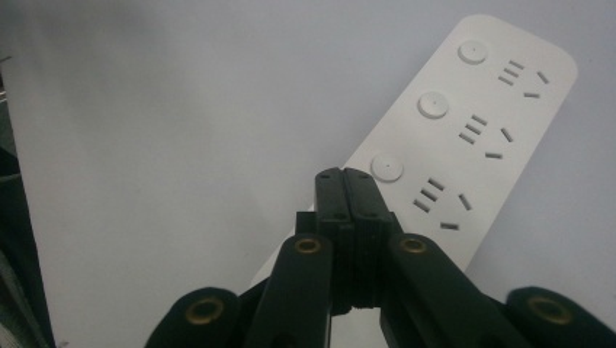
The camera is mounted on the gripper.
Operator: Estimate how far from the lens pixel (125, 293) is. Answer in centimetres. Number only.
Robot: 16.0
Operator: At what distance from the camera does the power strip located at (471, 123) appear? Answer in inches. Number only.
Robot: 6.2
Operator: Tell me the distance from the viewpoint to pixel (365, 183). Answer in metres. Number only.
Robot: 0.099
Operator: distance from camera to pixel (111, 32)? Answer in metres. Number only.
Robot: 0.227
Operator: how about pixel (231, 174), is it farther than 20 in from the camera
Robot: no
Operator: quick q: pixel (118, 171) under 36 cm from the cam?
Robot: yes
